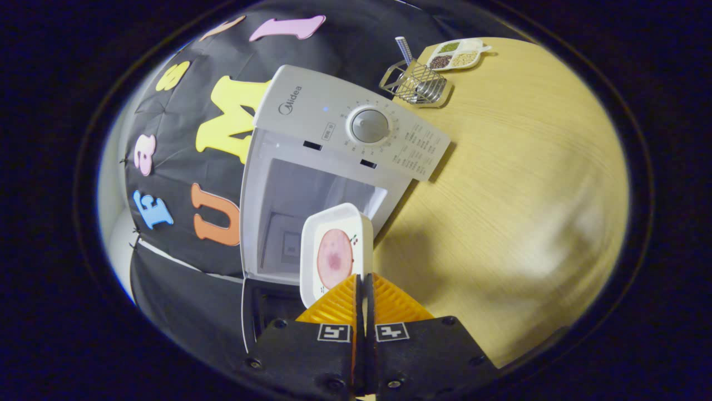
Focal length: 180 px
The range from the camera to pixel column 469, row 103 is 19.3 cm.
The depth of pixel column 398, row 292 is 10.5 cm.
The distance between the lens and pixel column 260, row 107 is 13.0 cm.
